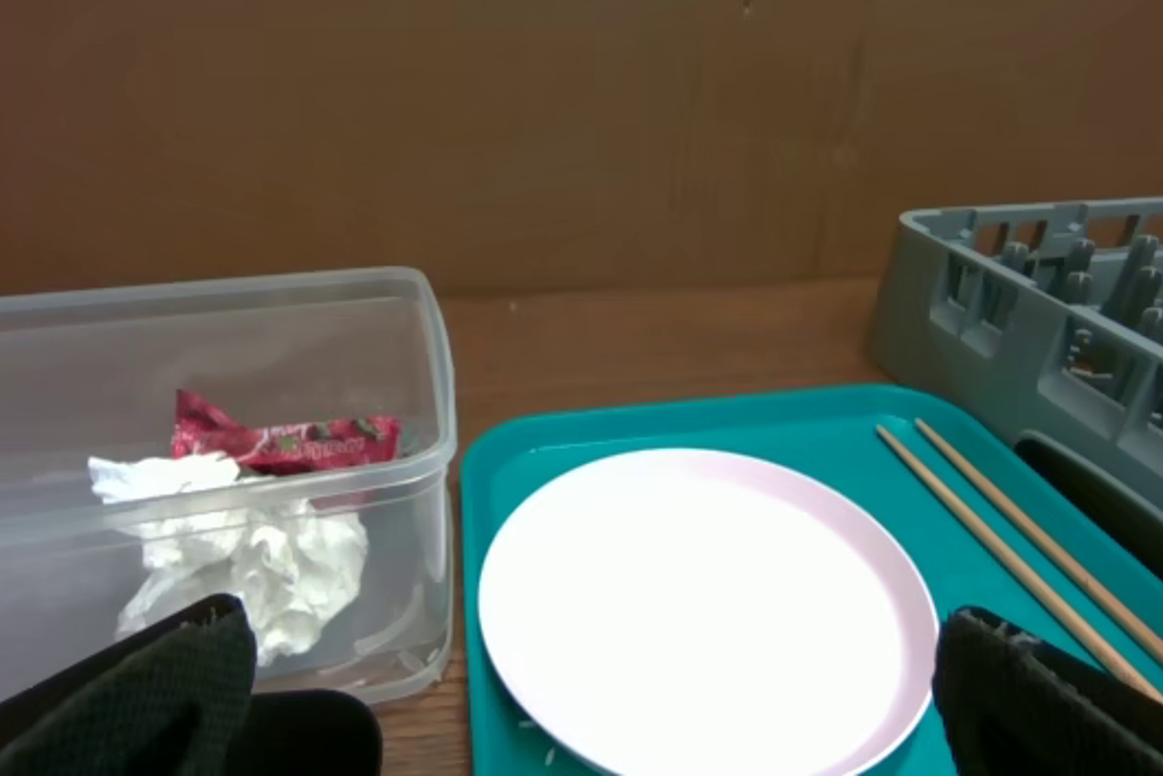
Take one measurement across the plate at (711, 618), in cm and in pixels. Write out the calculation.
Actual size ~ 18.3 cm
Edges: (478, 612), (935, 612)
Size in the image = 935 - 478 = 457 px
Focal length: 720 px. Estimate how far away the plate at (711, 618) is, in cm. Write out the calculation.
Depth = focal length * actual size / size in the image = 720 * 18.3 / 457 = 28.8 cm
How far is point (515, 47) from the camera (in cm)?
52.3
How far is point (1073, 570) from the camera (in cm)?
33.2
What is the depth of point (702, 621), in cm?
30.1
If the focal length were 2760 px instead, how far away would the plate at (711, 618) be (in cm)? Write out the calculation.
Depth = focal length * actual size / size in the image = 2760 * 18.3 / 457 = 110.5 cm
